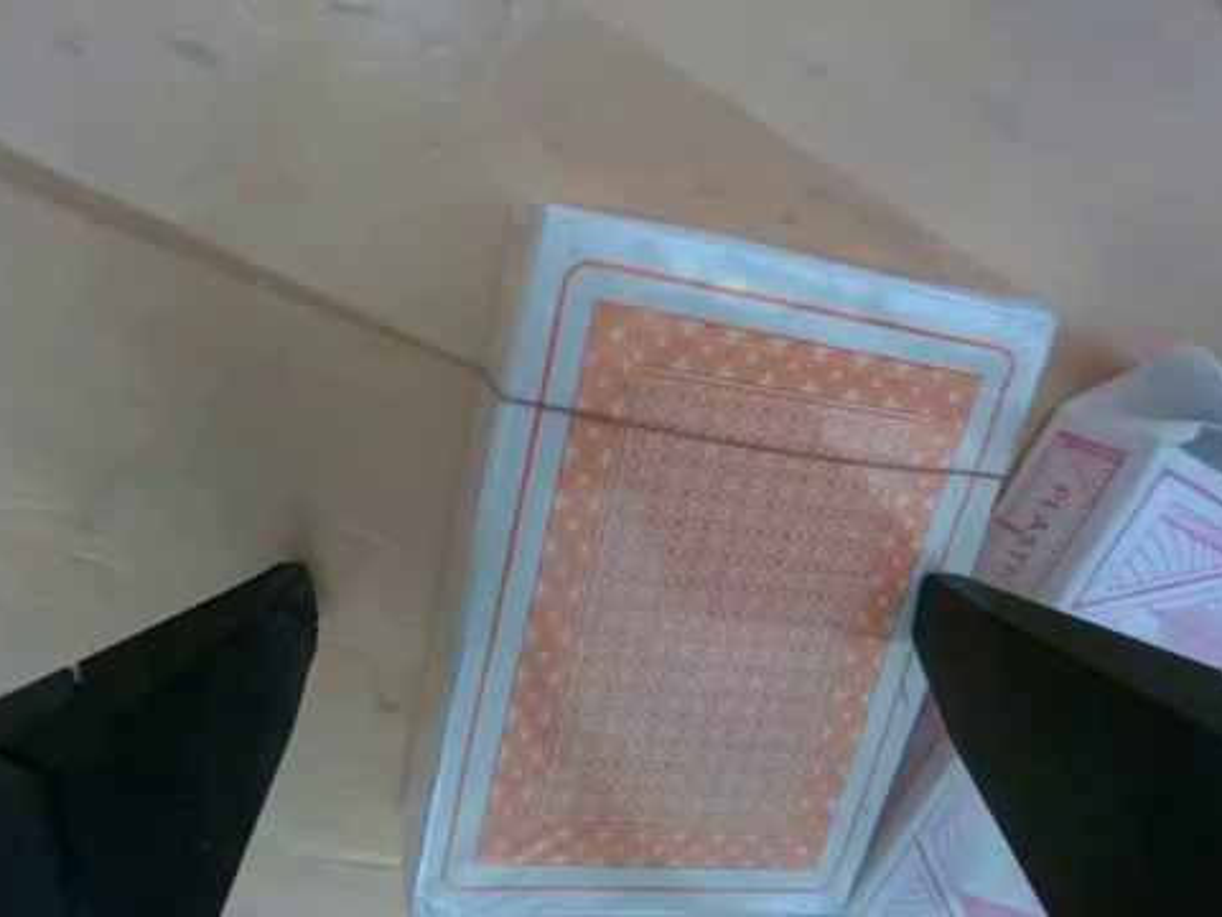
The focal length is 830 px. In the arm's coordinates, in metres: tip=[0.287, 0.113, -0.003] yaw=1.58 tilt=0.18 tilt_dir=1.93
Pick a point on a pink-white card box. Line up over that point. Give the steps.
Pink-white card box: pixel (1154, 574)
Where the gripper would land: (623, 603)
Gap right in the picture: about 0.078 m
Gap up in the picture: about 0.000 m
Picture right, in the arm's axes = (cos(yaw), sin(yaw)) = (cos(1.58), sin(1.58)) = (-0.009, 1.000)
Picture up, in the arm's axes = (-sin(yaw), cos(yaw)) = (-1.000, -0.009)
Move = gap right * picture right + gap up * picture up = 0.078 * (-0.009, 1.000) + 0.000 * (-1.000, -0.009) = (-0.001, 0.078) m
Target = tip + move = (0.287, 0.113) + (-0.001, 0.078) = (0.286, 0.191) m
Distance to move = sqrt((-0.001)^2 + 0.078^2) = 0.078 m
Lined up before moving (within 0.02 m)? 0.078 >= 0.02, so no
